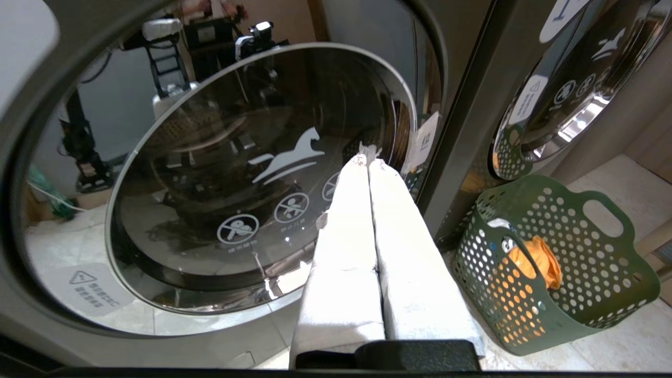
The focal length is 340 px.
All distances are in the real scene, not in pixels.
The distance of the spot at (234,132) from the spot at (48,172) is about 0.16 m.
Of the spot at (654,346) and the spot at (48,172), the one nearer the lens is the spot at (48,172).
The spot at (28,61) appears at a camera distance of 0.22 m.
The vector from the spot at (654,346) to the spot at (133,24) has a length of 1.39 m.
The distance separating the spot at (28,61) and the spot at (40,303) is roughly 0.25 m.
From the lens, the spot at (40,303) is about 0.34 m away.
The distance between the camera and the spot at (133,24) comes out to 0.24 m.
